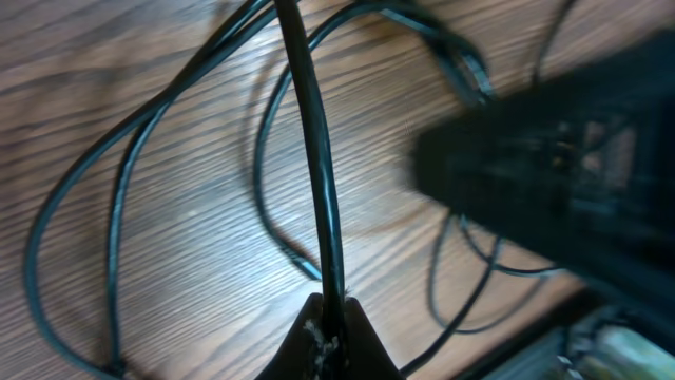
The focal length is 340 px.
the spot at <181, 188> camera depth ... 16.7 cm.
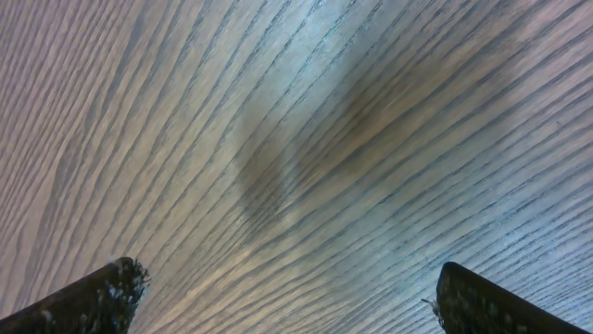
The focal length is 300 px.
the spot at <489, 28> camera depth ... 11.8 cm.
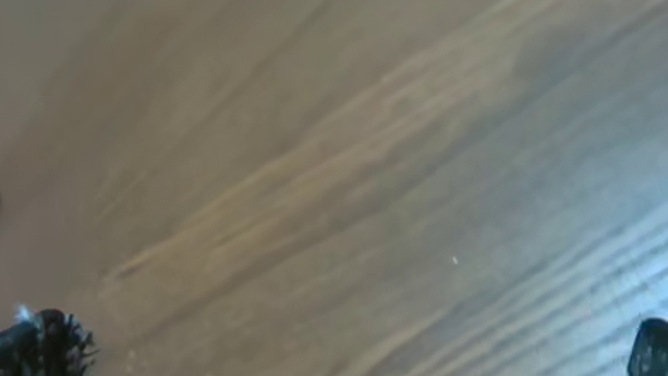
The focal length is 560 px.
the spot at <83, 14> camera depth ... 71.0 cm.
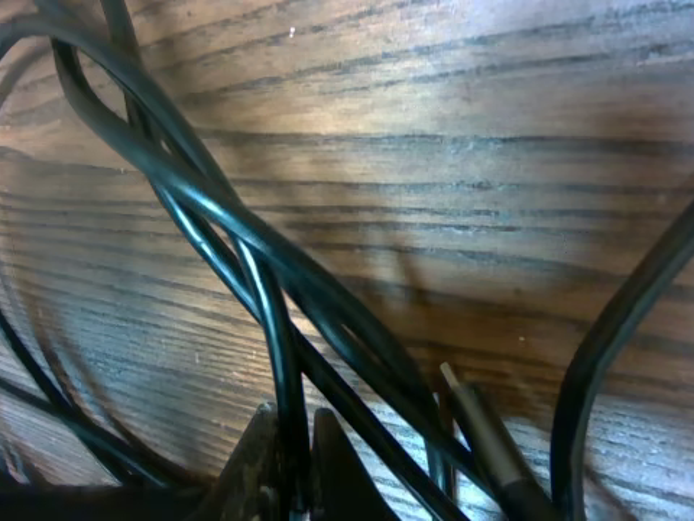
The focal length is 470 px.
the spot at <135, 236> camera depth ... 12.9 cm.
